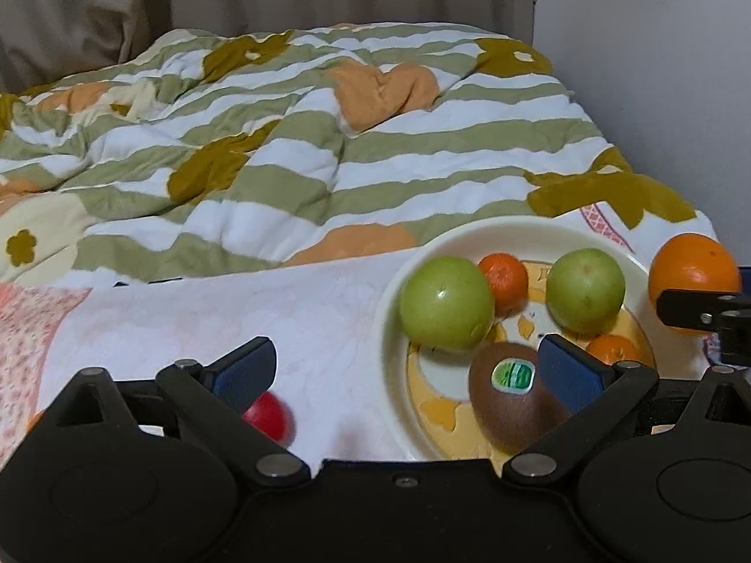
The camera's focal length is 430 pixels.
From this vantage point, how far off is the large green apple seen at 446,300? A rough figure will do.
Depth: 23 cm.
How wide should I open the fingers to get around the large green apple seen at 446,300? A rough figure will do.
Looks like 5 cm.
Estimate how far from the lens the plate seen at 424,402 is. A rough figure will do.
About 23 cm.
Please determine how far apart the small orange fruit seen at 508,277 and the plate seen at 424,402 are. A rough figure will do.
roughly 9 cm
